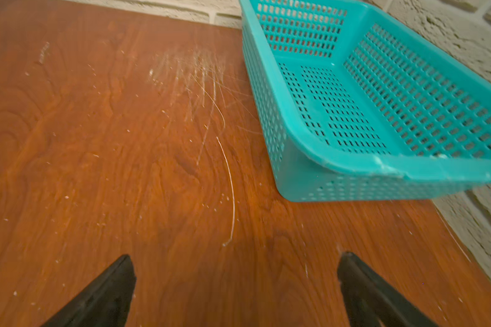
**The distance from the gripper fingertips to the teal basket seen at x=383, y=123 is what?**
The gap is 0.324 m.

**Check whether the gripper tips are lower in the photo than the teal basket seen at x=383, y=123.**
Yes.

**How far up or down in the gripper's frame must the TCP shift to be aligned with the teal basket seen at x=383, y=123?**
The gripper should go 0.029 m down.

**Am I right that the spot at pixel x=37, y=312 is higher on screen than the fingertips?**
No.

